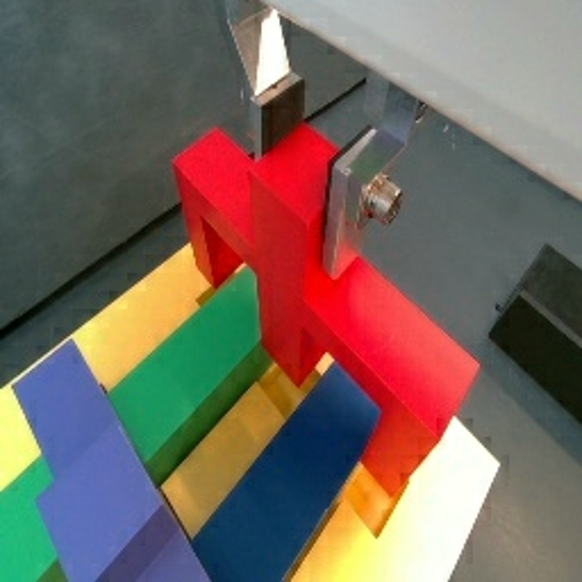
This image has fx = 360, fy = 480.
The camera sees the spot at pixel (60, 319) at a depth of 29.2 cm.
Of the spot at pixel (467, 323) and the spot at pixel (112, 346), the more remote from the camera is the spot at pixel (467, 323).
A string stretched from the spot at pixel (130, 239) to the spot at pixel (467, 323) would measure 32.0 cm.
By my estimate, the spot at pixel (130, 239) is 33.7 cm from the camera.
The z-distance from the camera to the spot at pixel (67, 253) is 29.9 cm.
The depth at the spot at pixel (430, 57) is 6.6 cm.
